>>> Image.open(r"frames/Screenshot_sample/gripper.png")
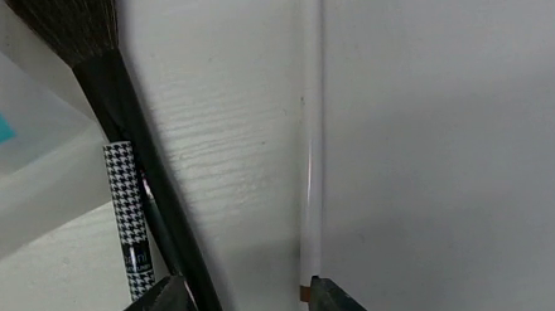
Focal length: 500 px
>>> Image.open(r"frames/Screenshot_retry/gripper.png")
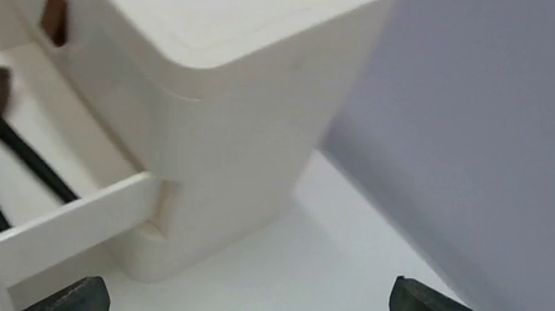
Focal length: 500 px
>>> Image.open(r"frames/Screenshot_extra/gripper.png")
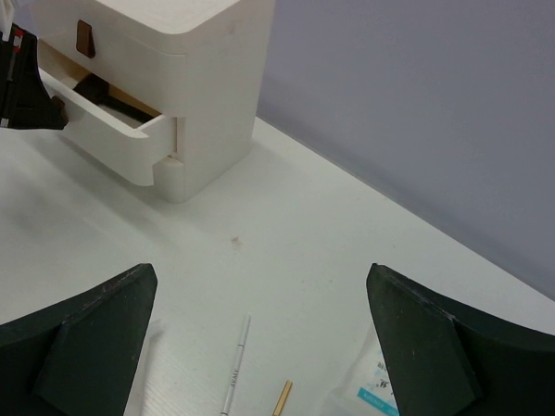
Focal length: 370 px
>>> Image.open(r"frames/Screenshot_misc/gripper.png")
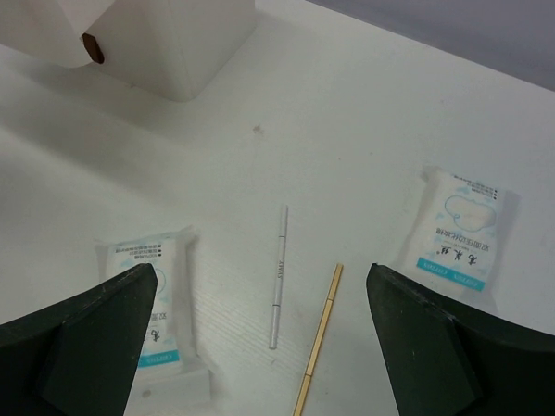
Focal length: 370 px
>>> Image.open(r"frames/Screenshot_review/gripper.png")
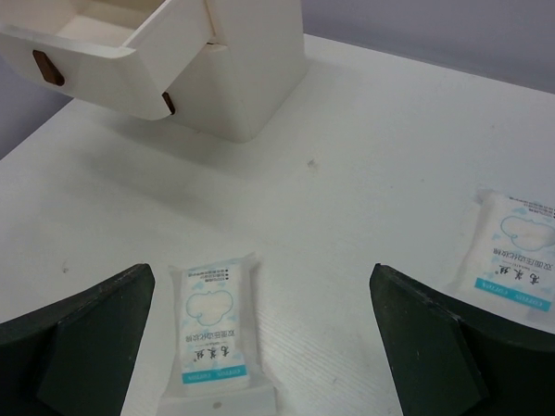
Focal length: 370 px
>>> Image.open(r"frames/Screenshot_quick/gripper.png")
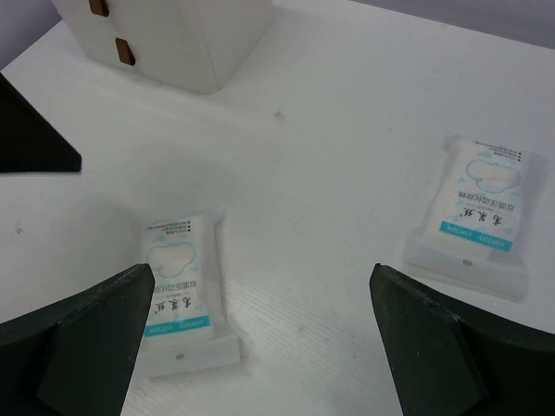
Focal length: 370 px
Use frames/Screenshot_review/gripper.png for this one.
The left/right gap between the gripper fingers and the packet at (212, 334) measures five centimetres left.
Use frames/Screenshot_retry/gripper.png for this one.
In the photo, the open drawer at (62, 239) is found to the left of the gripper.
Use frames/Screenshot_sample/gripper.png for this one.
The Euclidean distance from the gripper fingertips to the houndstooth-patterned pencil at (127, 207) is five centimetres.
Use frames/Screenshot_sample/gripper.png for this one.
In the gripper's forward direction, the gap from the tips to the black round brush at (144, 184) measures four centimetres.
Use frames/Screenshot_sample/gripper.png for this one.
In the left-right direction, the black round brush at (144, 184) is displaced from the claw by four centimetres left.
